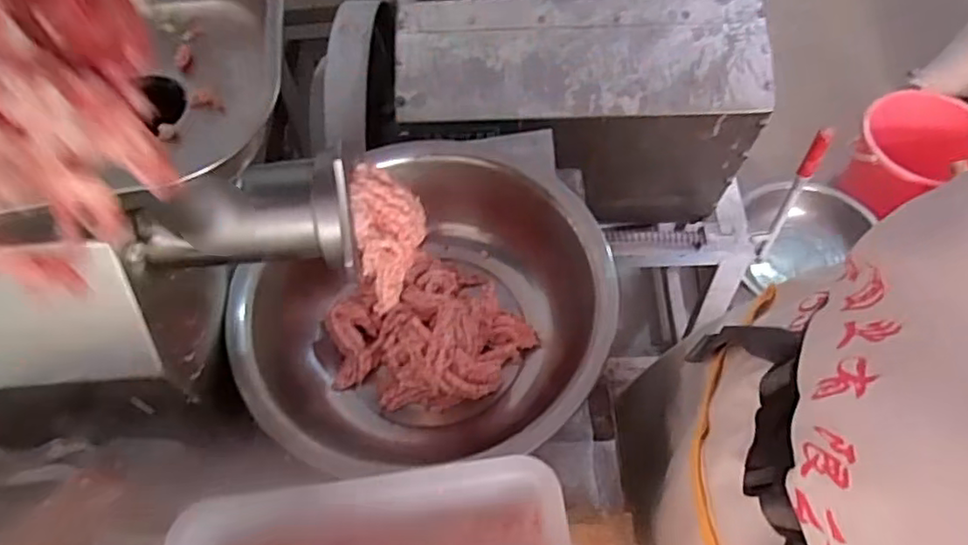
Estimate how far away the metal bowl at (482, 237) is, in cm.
65.2
